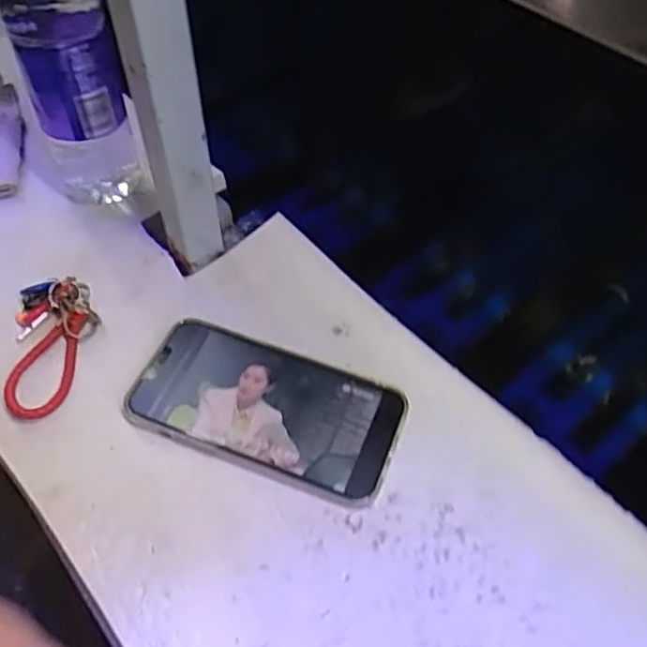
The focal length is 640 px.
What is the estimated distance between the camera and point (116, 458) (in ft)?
1.25

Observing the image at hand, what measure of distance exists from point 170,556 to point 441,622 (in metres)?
0.15

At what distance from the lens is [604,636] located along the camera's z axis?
32.5 centimetres

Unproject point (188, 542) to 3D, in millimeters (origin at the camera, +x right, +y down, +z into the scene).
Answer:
(-73, 119, 350)

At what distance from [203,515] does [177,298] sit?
0.16 m

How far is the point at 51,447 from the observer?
0.39m

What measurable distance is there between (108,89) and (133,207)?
3.80 inches

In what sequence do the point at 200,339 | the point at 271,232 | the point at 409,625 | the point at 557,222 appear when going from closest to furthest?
the point at 409,625
the point at 200,339
the point at 271,232
the point at 557,222

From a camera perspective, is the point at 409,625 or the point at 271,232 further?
the point at 271,232

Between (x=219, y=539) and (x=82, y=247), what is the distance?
0.25 m

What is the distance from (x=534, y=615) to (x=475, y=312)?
269mm

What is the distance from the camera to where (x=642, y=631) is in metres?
0.33

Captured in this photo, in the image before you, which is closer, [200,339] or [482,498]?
[482,498]

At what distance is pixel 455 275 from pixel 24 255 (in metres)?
0.35

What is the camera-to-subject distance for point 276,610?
331 millimetres

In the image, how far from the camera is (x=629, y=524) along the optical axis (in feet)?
1.18

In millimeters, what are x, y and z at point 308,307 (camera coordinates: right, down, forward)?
(-10, -11, 446)

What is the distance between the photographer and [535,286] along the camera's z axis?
1.869ft

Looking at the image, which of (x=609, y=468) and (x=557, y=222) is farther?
(x=557, y=222)

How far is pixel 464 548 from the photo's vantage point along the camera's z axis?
35.2 centimetres

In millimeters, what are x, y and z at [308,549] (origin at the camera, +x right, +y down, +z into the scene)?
(-8, 122, 349)

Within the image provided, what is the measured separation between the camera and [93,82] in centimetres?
43.3

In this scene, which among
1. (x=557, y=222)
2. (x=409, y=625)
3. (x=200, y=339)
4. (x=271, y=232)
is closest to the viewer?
(x=409, y=625)
